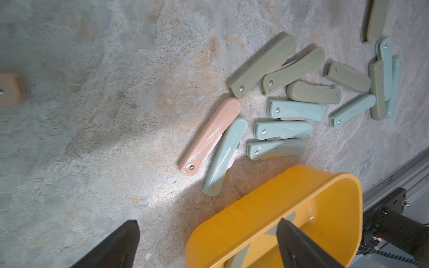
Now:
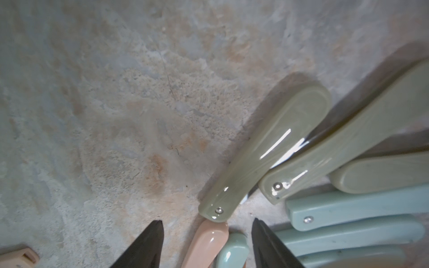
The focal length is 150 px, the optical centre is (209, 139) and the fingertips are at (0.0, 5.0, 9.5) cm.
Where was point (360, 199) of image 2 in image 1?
[298, 102]
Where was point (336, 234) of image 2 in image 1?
[286, 123]
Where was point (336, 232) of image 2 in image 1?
[287, 121]
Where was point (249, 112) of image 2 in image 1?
[265, 40]
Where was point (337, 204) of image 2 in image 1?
[290, 104]
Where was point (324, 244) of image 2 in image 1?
[280, 129]
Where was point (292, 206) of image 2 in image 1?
[272, 100]
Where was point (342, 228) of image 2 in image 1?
[289, 119]
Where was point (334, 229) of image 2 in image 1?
[285, 122]
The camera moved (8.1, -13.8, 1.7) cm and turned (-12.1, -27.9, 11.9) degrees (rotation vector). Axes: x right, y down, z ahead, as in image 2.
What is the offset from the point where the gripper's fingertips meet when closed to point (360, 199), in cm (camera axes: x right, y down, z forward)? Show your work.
Same point in image 1: (298, 102)
Lens distortion: small
With the camera's turn undone = (298, 102) rotated by (12.1, 27.9, -11.9) degrees = (457, -20)
Disparity in y = -20 − 199 = -219 px
Pixels from centre = -20 − 139 = -159 px
Depth = (focal length × move down − pixels from centre × move ahead) / disparity = (150 × (-13.8) − (-159) × 1.7) / (-219) = (-2070 − (-270.3)) / (-219) = -1799.7 / (-219) = 8.2 cm
Right of the camera ≈ 8.4 cm
Down from the camera ≈ 3.0 cm
From the fingertips = (right, down, depth) − fingertips = (8.4, 3.0, 8.2) − (0.0, 5.0, 9.5) = (8.4, -2.0, -1.3) cm
Between the fingers? no
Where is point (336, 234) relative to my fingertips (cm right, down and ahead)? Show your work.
Same point in image 1: (286, 123)
Lens distortion: small
With the camera's turn undone = (286, 123) rotated by (12.1, 27.9, -11.9) degrees = (423, 32)
Disparity in y = 32 − 234 = -202 px
Pixels from centre = 32 − 139 = -107 px
Depth = (focal length × move down − pixels from centre × move ahead) / disparity = (150 × (-13.8) − (-107) × 1.7) / (-202) = (-2070 − (-181.9)) / (-202) = -1888.1 / (-202) = 9.3 cm
Right of the camera ≈ 7.9 cm
Down from the camera ≈ 5.5 cm
From the fingertips = (right, down, depth) − fingertips = (7.9, 5.5, 9.3) − (0.0, 5.0, 9.5) = (7.9, 0.5, -0.2) cm
Between the fingers? no
